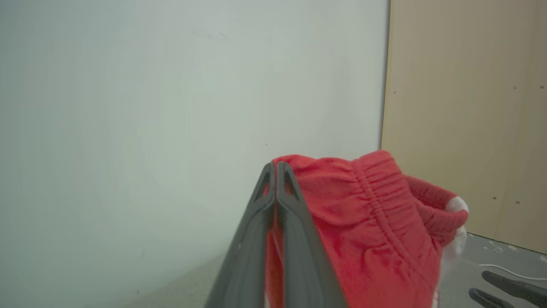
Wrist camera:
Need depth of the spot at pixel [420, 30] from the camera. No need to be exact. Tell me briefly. The depth of the spot at pixel [420, 30] is 962mm.
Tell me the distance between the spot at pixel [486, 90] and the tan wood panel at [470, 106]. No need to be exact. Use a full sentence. The spot at pixel [486, 90] and the tan wood panel at [470, 106] sit about 83mm from each other.
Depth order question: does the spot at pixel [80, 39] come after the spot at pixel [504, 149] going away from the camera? No.
